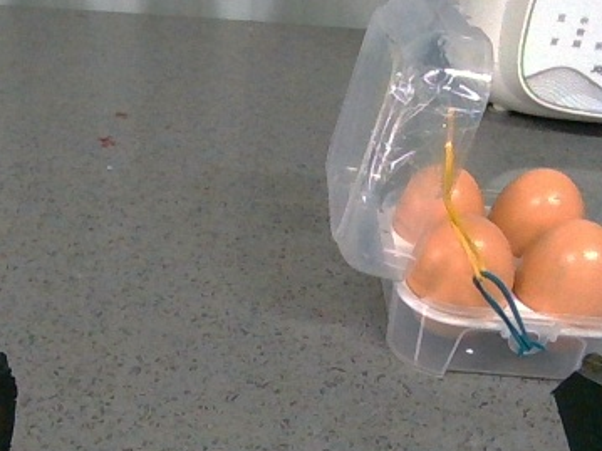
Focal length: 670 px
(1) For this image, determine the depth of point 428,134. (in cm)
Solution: Roughly 23.2 centimeters from the viewpoint.
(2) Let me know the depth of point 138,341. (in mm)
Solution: That's 281 millimeters.
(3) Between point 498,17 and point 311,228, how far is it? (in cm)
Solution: Best guess: 24.9 centimeters.
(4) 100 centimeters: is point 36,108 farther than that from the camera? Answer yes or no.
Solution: no
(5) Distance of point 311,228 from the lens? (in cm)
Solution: Approximately 37.6 centimeters.
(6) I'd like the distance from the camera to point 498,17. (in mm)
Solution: Somewhere near 512 millimeters.
